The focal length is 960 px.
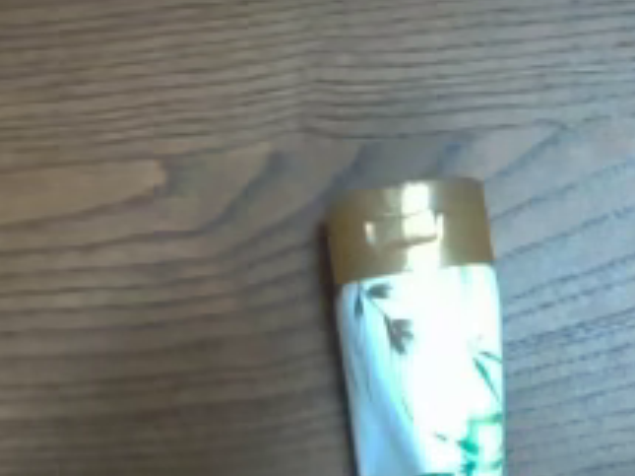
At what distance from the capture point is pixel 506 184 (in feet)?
1.02

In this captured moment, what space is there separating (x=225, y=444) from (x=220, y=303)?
46 mm

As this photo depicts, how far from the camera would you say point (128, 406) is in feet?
1.04

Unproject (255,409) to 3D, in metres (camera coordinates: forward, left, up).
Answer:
(0.312, 0.020, -0.056)

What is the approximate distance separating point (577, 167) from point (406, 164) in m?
0.06

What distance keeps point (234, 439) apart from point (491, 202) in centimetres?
11.4

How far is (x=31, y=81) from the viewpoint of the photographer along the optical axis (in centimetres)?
33.4

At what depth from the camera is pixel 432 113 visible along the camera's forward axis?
0.32m

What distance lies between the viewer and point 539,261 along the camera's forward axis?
308 mm

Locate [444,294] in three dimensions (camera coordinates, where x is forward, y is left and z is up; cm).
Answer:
(26.2, -3.5, -1.6)

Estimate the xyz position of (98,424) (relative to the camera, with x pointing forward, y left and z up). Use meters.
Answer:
(0.316, 0.072, -0.062)

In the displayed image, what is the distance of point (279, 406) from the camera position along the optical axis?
0.31 metres

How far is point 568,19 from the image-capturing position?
31.7 cm

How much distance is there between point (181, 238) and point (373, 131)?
2.86 inches

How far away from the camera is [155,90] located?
12.95 inches

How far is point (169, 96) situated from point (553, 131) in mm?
128

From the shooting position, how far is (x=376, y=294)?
26.5 centimetres
